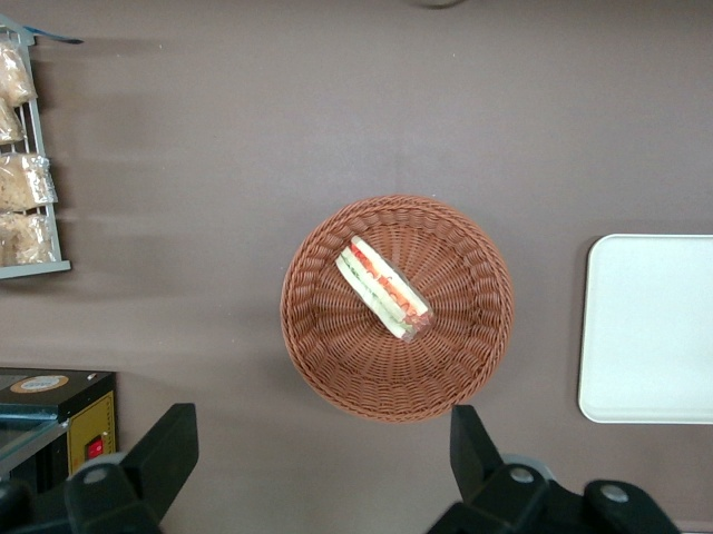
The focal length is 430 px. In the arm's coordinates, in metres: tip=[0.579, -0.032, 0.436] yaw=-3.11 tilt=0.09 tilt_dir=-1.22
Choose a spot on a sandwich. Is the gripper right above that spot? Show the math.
Sandwich: at (383, 288)
Spot straight below the gripper: (356, 291)
Error right in the image ≈ 0.033 m
Error up in the image ≈ 0.006 m
Image right, in the arm's axes = (cos(yaw), sin(yaw)) = (cos(-3.11), sin(-3.11)) = (-1.000, -0.032)
Image up, in the arm's axes = (-sin(yaw), cos(yaw)) = (0.032, -1.000)
Move = error right * image right + error up * image up = 0.033 * (-1.000, -0.032) + 0.006 * (0.032, -1.000) = (-0.033, -0.007) m
Target = tip + move = (0.579, -0.032) + (-0.033, -0.007) = (0.546, -0.039) m
Distance to move = sqrt((-0.033)^2 + (-0.007)^2) = 0.034 m
Lined up (within 0.02 m)? 0.034 >= 0.02, so no
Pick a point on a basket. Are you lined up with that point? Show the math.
Basket: at (324, 356)
Spot straight below the gripper: (356, 291)
Error right in the image ≈ -0.045 m
Error up in the image ≈ -0.096 m
Image right, in the arm's axes = (cos(yaw), sin(yaw)) = (cos(-3.11), sin(-3.11)) = (-1.000, -0.032)
Image up, in the arm's axes = (-sin(yaw), cos(yaw)) = (0.032, -1.000)
Move = error right * image right + error up * image up = -0.045 * (-1.000, -0.032) + (-0.096) * (0.032, -1.000) = (0.042, 0.097) m
Target = tip + move = (0.579, -0.032) + (0.042, 0.097) = (0.621, 0.065) m
Distance to move = sqrt(0.042^2 + 0.097^2) = 0.106 m
Lined up (within 0.02 m)? 0.106 >= 0.02, so no
